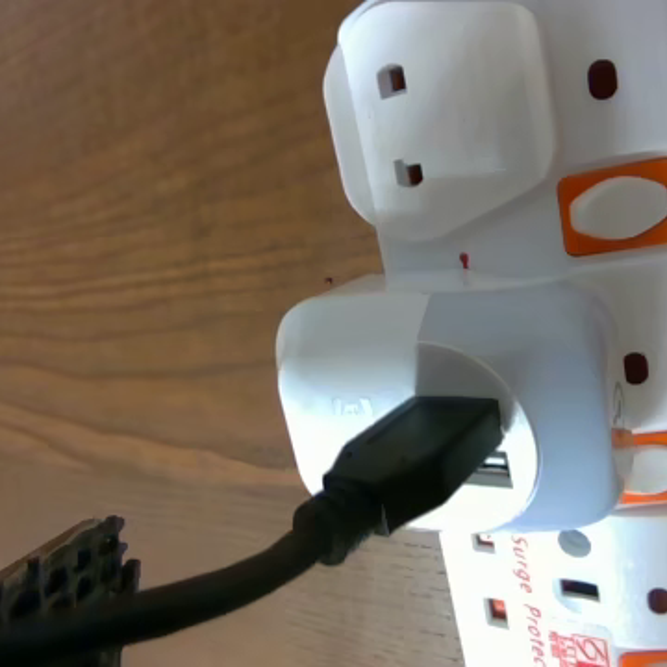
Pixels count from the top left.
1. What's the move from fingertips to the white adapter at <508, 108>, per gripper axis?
2.0 cm to the right; 6.3 cm up; 4.5 cm forward.
